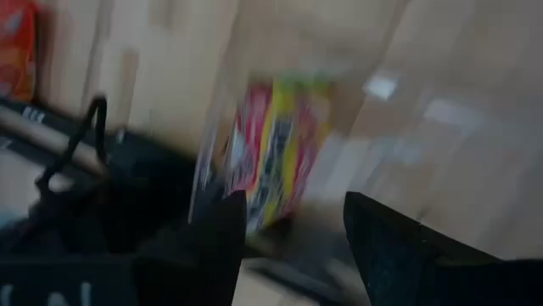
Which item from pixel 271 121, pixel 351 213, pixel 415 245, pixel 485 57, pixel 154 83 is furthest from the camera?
pixel 154 83

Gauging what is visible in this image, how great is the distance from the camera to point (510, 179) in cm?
22.9

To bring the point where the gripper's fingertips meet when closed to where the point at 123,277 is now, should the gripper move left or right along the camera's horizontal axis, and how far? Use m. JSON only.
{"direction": "left", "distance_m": 0.029}

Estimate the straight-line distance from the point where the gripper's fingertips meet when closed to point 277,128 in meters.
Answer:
0.076

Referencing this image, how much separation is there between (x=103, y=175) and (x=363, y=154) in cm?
28.6

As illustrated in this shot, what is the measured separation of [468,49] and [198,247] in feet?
0.847

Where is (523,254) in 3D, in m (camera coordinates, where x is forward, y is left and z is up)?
(0.238, -0.219, -0.087)

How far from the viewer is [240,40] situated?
0.262 meters

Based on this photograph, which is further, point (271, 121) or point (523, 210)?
point (523, 210)

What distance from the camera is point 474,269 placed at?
1.83 inches

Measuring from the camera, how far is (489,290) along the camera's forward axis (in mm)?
44

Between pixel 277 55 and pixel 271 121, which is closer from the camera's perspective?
pixel 271 121

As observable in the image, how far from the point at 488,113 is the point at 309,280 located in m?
0.231

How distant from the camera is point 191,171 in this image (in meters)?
0.285

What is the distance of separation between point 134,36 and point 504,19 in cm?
33.6

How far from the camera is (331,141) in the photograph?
26.0cm

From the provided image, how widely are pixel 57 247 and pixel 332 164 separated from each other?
215 mm

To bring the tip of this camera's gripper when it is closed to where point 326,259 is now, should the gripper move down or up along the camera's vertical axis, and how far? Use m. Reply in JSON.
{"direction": "down", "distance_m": 0.089}

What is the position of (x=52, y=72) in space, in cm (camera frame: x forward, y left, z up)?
(32.3, 26.3, 9.8)

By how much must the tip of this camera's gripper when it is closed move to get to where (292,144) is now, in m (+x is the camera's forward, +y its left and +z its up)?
(0.076, -0.003, 0.026)

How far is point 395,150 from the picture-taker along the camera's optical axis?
247 millimetres

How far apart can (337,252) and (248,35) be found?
23.2cm

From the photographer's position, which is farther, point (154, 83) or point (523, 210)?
point (154, 83)

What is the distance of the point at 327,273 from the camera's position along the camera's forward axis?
288 millimetres

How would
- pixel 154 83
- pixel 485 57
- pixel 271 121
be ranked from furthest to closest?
pixel 154 83 > pixel 485 57 > pixel 271 121

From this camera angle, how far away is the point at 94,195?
21.8 cm

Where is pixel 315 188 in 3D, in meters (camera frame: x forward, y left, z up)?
(0.273, -0.041, -0.033)
